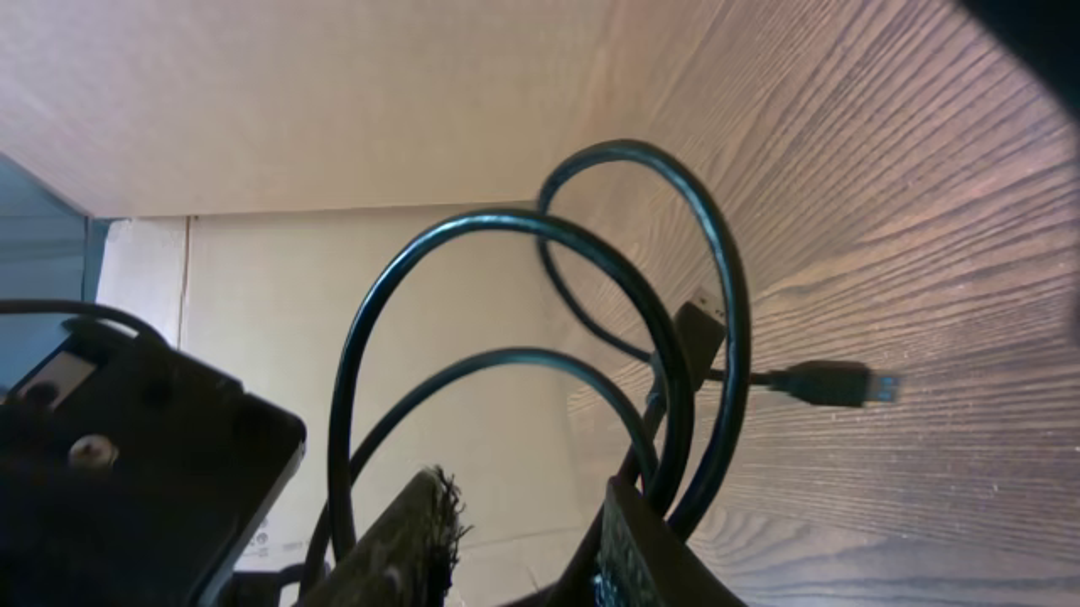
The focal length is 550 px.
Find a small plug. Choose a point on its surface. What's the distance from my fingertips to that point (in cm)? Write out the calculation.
Where the fingertips would meet: at (534, 502), depth ≈ 9.5 cm
Small plug: at (822, 381), depth ≈ 34.6 cm
Ahead = object depth − fingertip depth = 34.6 − 9.5 = 25.1 cm
Right of the fingertips ≈ 18.2 cm
Down from the fingertips ≈ 1.7 cm
Distance = √(ahead² + right² + down²) = √(25.1² + 18.2² + 1.7²) = 31.1 cm
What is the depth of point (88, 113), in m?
0.658
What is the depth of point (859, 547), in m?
0.331
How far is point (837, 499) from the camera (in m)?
0.345
